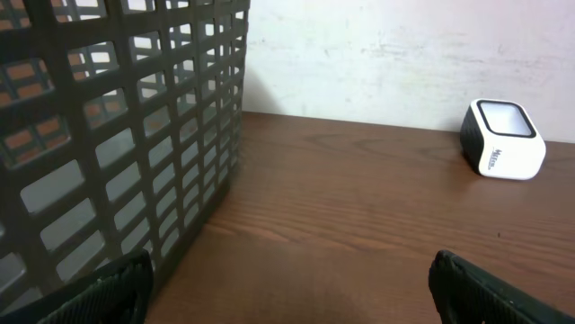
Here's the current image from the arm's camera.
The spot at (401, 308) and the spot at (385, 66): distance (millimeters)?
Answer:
425 mm
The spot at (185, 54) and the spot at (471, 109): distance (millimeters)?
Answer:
467 mm
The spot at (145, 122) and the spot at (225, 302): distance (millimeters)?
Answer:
174 mm
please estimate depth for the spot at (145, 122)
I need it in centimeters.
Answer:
18.5 cm
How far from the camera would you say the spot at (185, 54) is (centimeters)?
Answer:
20.0 cm
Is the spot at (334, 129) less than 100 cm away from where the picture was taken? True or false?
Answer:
true
